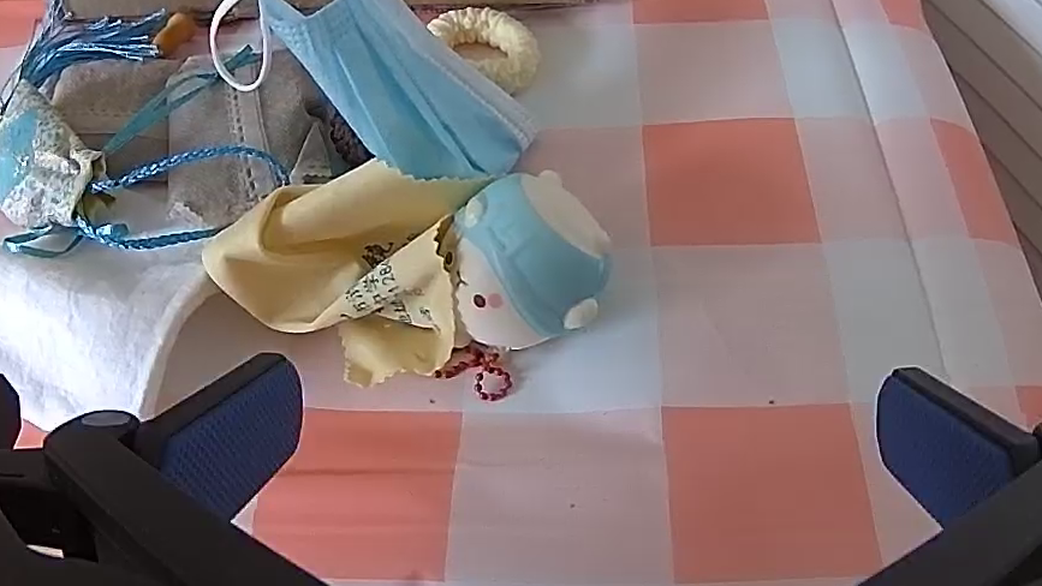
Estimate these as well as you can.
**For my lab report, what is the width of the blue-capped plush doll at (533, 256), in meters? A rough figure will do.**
roughly 0.04 meters

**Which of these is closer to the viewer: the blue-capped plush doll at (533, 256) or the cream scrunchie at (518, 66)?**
the blue-capped plush doll

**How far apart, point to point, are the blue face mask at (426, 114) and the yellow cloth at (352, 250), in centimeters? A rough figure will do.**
roughly 5 centimeters

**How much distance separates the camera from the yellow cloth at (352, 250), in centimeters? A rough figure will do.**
roughly 25 centimeters

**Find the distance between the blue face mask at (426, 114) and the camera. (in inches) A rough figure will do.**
roughly 11 inches

